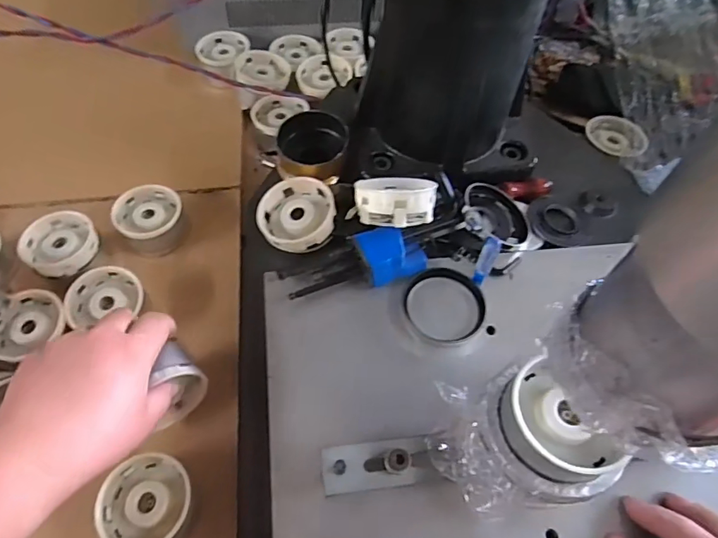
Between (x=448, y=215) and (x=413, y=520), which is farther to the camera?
(x=448, y=215)

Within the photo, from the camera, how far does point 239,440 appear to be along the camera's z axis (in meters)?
0.403

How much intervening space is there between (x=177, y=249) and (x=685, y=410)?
453 millimetres

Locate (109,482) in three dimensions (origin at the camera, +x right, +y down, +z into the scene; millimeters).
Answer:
(-185, 159, 354)

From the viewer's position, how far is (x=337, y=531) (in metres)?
0.309

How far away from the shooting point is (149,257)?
1.636ft

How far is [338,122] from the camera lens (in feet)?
1.520

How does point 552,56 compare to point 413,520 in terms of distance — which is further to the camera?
point 552,56

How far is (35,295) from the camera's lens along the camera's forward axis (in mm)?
430

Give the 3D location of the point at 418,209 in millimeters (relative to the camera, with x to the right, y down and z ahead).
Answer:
(48, -48, 405)

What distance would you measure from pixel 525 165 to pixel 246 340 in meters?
0.307

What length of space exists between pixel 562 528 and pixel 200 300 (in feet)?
1.142

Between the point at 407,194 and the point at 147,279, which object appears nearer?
the point at 407,194

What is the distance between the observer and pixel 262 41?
2.147 ft

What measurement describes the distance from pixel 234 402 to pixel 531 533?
0.243 m

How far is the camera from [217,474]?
386 millimetres

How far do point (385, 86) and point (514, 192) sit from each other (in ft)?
0.501

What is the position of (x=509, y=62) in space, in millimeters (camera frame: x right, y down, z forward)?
(117, -162, 395)

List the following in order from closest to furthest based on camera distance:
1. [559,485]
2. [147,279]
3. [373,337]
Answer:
1. [559,485]
2. [373,337]
3. [147,279]

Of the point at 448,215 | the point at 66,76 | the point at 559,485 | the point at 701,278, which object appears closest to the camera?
the point at 701,278

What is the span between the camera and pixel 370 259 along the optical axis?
40.0cm

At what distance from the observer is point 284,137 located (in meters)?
0.466

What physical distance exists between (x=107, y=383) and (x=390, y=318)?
0.688ft
